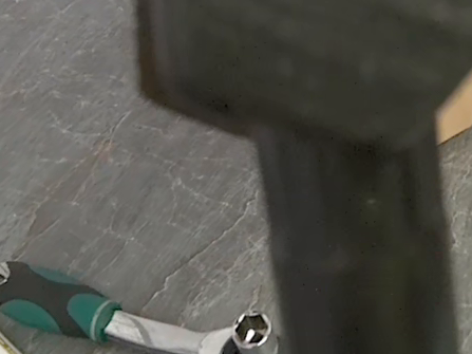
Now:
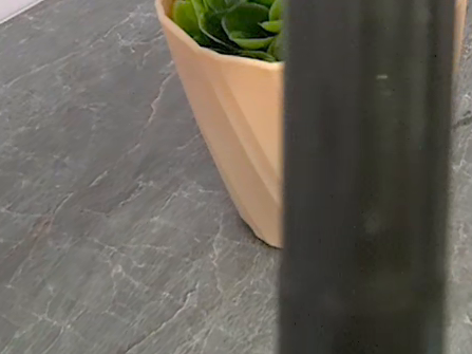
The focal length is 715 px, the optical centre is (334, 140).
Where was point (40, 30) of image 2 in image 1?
out of view
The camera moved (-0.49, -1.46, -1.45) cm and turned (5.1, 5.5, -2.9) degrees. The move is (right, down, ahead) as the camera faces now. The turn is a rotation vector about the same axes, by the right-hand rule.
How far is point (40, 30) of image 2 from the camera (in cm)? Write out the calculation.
Match in image 1: out of view, so can't triangulate
Depth ≈ 53.5 cm
